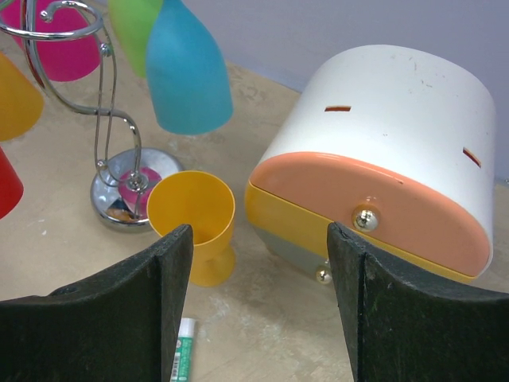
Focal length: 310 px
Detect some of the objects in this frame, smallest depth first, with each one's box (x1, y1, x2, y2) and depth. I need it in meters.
1. white orange bread box: [245, 45, 496, 283], 0.236 m
2. red plastic cup: [0, 148, 24, 219], 0.252 m
3. yellow plastic cup: [147, 170, 235, 286], 0.348 m
4. pink plastic cup: [0, 0, 100, 82], 0.353 m

